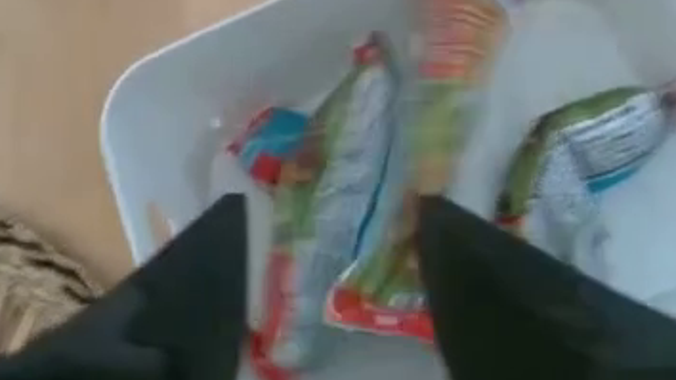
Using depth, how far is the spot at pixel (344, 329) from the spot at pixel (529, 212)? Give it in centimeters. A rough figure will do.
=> roughly 8 centimeters
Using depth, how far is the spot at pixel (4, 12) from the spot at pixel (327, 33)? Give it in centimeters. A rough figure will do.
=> roughly 21 centimeters
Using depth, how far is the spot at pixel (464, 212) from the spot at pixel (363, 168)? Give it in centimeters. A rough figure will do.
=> roughly 12 centimeters
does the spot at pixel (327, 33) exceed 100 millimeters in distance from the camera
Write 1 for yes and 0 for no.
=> 1
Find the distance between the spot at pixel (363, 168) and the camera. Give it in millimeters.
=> roughly 217 millimeters
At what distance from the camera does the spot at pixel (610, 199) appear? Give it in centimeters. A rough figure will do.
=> roughly 23 centimeters
